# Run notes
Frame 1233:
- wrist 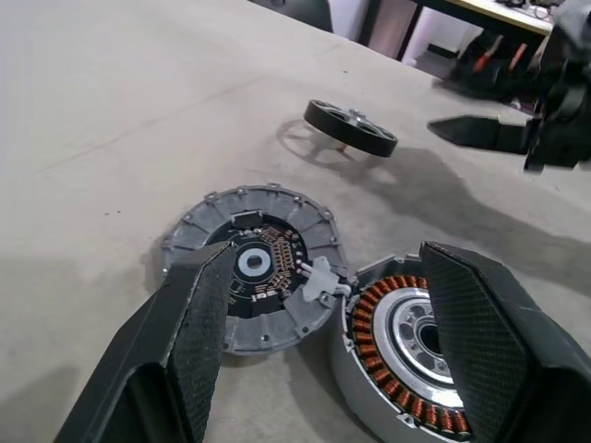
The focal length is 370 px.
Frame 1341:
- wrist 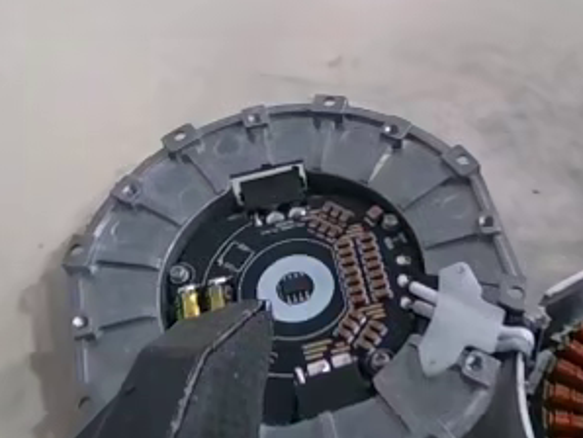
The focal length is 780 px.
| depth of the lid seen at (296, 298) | 15 centimeters |
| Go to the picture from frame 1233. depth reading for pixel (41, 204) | 19 centimeters |
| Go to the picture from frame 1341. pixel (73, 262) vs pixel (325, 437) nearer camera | pixel (325, 437) |
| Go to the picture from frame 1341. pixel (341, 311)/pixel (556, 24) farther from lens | pixel (556, 24) |
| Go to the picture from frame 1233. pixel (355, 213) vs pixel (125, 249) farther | pixel (355, 213) |
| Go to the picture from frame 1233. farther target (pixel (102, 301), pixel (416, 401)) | pixel (102, 301) |
